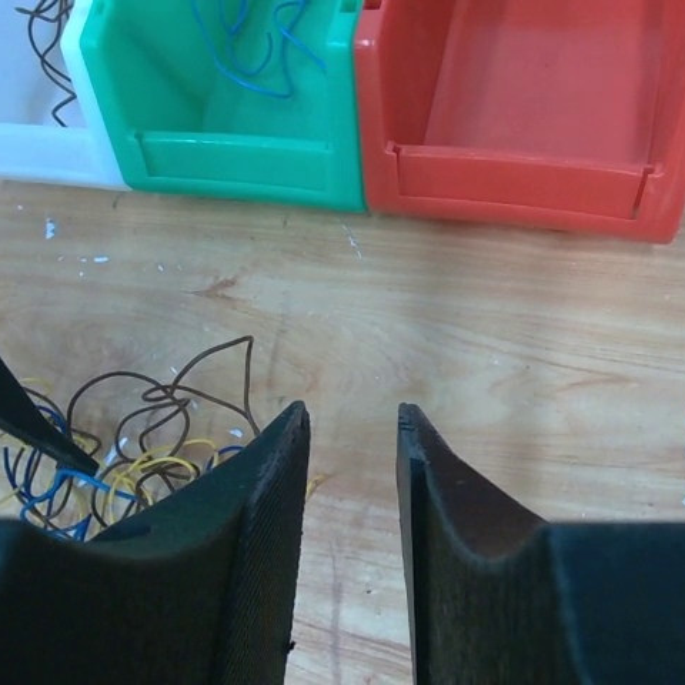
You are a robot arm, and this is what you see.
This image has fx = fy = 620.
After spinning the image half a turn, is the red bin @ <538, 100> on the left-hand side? Yes.
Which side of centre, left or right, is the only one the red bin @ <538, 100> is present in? Right.
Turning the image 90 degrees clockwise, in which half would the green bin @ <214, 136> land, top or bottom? Top.
